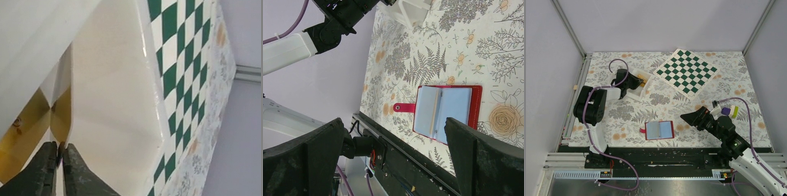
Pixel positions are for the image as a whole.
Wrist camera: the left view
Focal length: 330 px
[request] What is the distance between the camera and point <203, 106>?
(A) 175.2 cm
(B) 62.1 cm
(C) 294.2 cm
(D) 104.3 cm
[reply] B
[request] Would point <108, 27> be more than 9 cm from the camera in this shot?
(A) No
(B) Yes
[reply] B
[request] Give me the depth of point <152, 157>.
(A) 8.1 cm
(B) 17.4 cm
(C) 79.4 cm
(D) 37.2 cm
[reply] B
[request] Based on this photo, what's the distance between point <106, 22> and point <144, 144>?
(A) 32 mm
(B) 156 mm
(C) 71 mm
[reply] C
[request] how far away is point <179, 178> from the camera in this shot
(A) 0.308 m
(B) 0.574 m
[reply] B
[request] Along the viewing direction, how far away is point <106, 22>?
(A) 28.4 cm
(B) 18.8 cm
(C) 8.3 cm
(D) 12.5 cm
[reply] D
